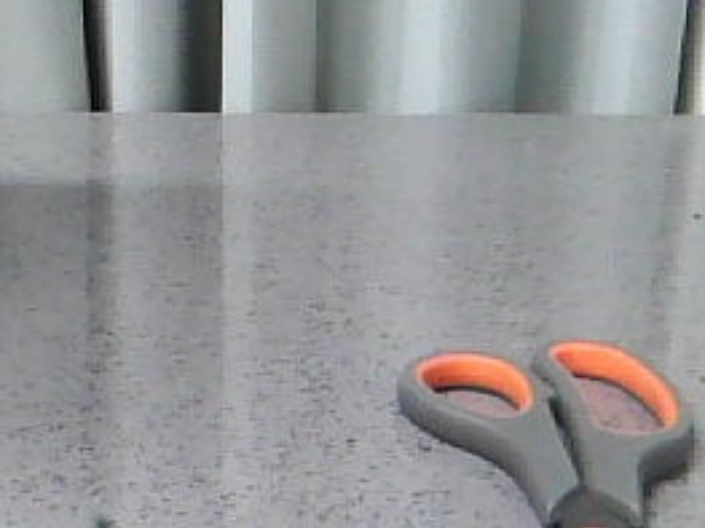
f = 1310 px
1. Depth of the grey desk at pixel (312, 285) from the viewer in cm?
48.9 centimeters
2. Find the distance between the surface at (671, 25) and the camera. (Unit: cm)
75.3 centimeters
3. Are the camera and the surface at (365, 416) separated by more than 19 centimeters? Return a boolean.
true
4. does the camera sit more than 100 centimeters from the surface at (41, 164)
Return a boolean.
false
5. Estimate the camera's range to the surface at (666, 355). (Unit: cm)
43.9 centimeters
